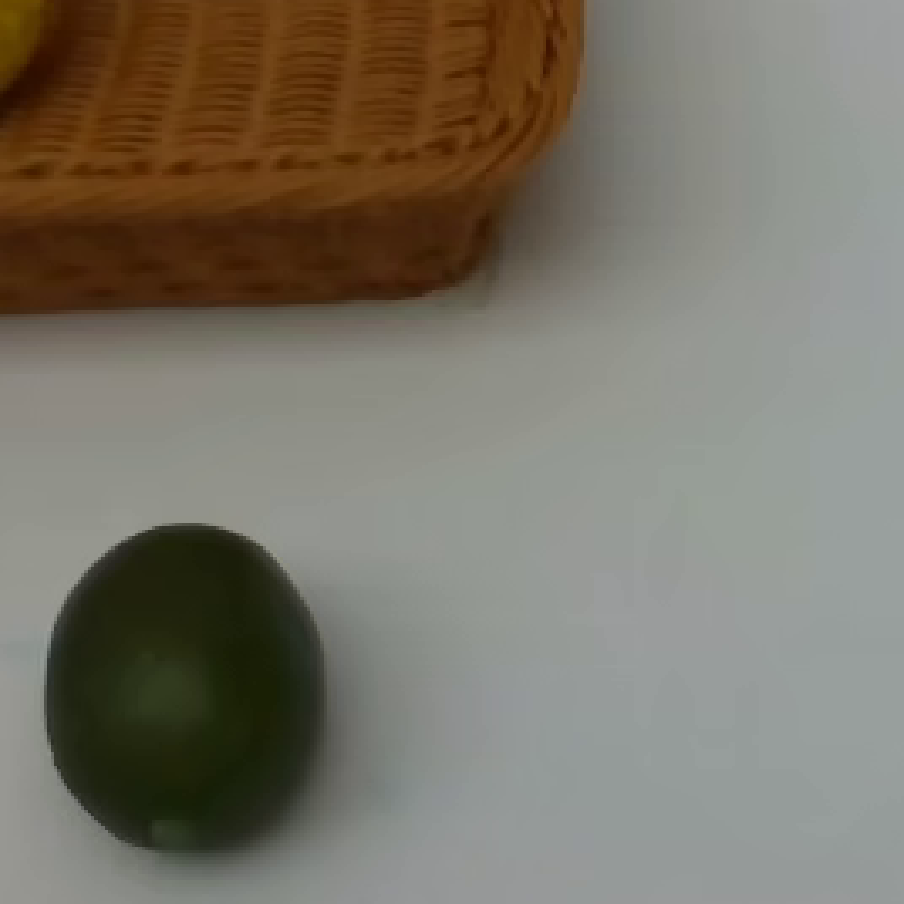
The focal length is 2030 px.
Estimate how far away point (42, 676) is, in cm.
47.5
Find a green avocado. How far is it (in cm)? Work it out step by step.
Pixel: (183, 683)
Opposite edges: (185, 524), (185, 851)
Size in pixels = 851 - 524 = 327 px
Physical size ≈ 7.1 cm
Distance from the camera = focal length * physical size / size in pixels = 2030 * 7.1 / 327 = 44.1 cm
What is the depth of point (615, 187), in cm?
57.7
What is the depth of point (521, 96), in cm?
50.9
